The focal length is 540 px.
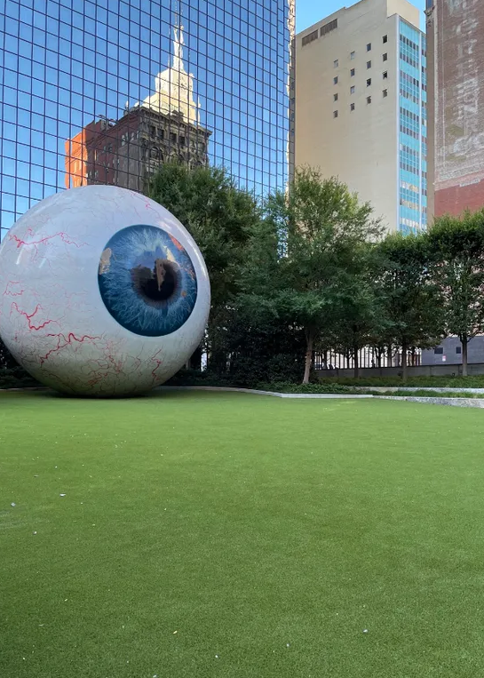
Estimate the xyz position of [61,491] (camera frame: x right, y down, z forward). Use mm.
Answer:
(-1884, 1596, 5524)

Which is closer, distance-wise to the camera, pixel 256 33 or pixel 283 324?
pixel 283 324

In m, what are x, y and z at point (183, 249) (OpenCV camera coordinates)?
(-1.97, -3.00, 18.12)

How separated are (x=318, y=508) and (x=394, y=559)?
1.28 meters

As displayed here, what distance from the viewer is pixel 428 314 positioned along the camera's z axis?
27.7 m

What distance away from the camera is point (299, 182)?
25799 millimetres

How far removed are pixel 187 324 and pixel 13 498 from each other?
12.9 metres

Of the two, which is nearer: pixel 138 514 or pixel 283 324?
pixel 138 514

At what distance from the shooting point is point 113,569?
139 inches

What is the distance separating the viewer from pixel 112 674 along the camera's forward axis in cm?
236

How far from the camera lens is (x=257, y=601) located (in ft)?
10.1

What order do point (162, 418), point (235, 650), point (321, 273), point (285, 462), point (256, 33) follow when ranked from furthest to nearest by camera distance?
point (256, 33) → point (321, 273) → point (162, 418) → point (285, 462) → point (235, 650)

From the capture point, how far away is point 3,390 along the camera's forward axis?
22171 mm

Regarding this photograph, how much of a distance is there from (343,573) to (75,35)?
5884 cm

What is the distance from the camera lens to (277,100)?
223ft

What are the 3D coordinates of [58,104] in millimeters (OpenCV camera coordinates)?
(-16913, -21531, 49909)

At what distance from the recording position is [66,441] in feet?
28.8

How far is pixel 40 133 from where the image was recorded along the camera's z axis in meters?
48.9

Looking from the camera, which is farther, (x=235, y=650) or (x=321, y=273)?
(x=321, y=273)

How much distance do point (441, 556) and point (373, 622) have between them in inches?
46.2

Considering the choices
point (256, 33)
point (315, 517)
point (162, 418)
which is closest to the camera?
point (315, 517)

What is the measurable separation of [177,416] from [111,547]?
29.3 ft

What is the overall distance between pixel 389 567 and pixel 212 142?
61.2 metres
